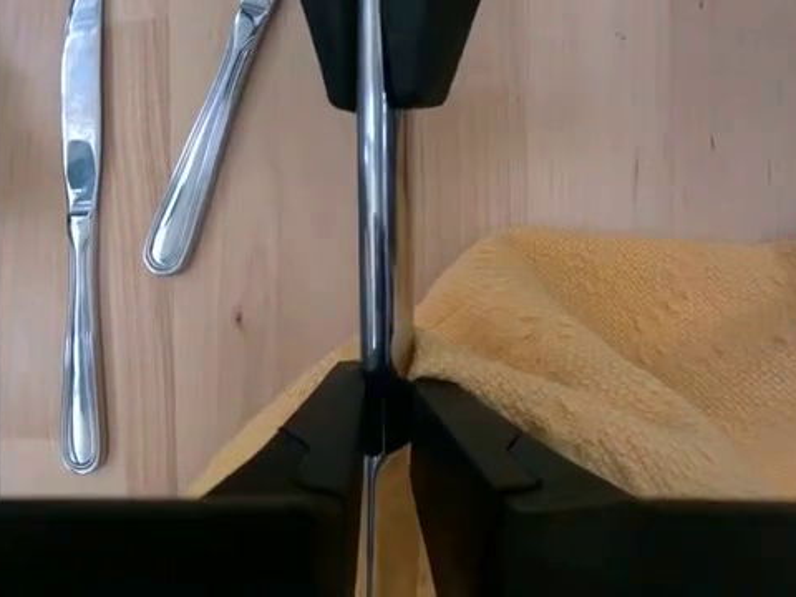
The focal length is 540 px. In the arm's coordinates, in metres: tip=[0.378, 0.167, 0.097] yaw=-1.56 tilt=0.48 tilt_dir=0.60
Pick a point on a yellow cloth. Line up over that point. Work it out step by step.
Yellow cloth: at (665, 354)
Spot straight below the gripper: (386, 387)
Error right in the image ≈ 0.075 m
Error up in the image ≈ 0.002 m
Image right, in the arm's axes = (cos(yaw), sin(yaw)) = (cos(-1.56), sin(-1.56)) = (0.011, -1.000)
Image up, in the arm's axes = (-sin(yaw), cos(yaw)) = (1.000, 0.011)
Move = error right × image right + error up × image up = 0.075 × (0.011, -1.000) + 0.002 × (1.000, 0.011) = (0.003, -0.075) m
Target = tip + move = (0.378, 0.167) + (0.003, -0.075) = (0.381, 0.092) m
Length of the move = √(0.003² + (-0.075)²) = 0.075 m
Lined up already (within 0.02 m)? 0.075 ≥ 0.02, so no
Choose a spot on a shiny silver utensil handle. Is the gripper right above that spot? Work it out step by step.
Shiny silver utensil handle: at (80, 405)
Spot straight below the gripper: (386, 387)
Error right in the image ≈ -0.148 m
Error up in the image ≈ -0.024 m
Image right, in the arm's axes = (cos(yaw), sin(yaw)) = (cos(-1.56), sin(-1.56)) = (0.011, -1.000)
Image up, in the arm's axes = (-sin(yaw), cos(yaw)) = (1.000, 0.011)
Move = error right × image right + error up × image up = -0.148 × (0.011, -1.000) + (-0.024) × (1.000, 0.011) = (-0.026, 0.148) m
Target = tip + move = (0.378, 0.167) + (-0.026, 0.148) = (0.352, 0.315) m
Length of the move = √((-0.026)² + 0.148²) = 0.150 m
Lined up (within 0.02 m)? 0.150 ≥ 0.02, so no
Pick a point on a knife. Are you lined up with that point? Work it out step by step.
Knife: at (80, 63)
Spot straight below the gripper: (386, 387)
Error right in the image ≈ -0.146 m
Error up in the image ≈ 0.122 m
Image right, in the arm's axes = (cos(yaw), sin(yaw)) = (cos(-1.56), sin(-1.56)) = (0.011, -1.000)
Image up, in the arm's axes = (-sin(yaw), cos(yaw)) = (1.000, 0.011)
Move = error right × image right + error up × image up = -0.146 × (0.011, -1.000) + 0.122 × (1.000, 0.011) = (0.120, 0.147) m
Target = tip + move = (0.378, 0.167) + (0.120, 0.147) = (0.498, 0.314) m
Length of the move = √(0.120² + 0.147²) = 0.190 m
Lined up (within 0.02 m)? 0.190 ≥ 0.02, so no
